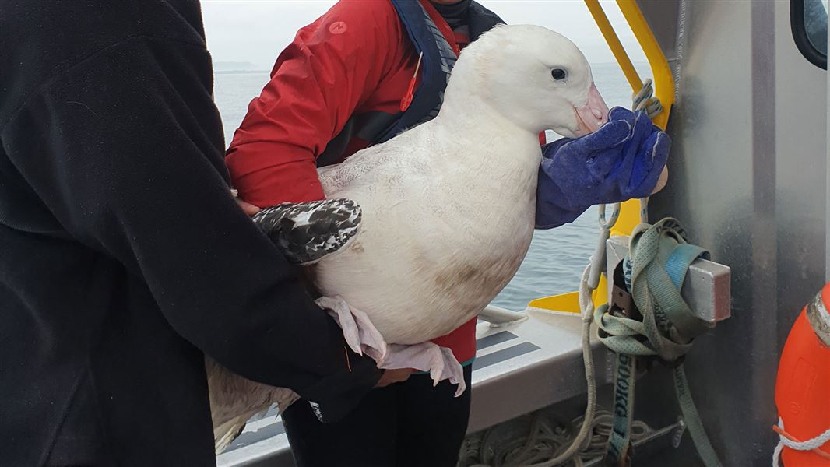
[request] what is distance of the white albatross at pixel [442, 205] to the camera
A rough figure will do. Say it as you would aloud.
[reply] one hundred forty centimetres
[request] Depth estimate for the blue glove at pixel [599, 166], please. A rough figure will do. Say it as you would aloud.
[reply] one hundred forty-one centimetres
[request] Relative to the camera, is the spot at pixel [363, 75] farther off than the metal bracket at pixel [694, 284]?
[reply] no
[request] Which of the spot at pixel [279, 230] and the spot at pixel [817, 47] is at the greater distance from the camera?
[reply] the spot at pixel [817, 47]
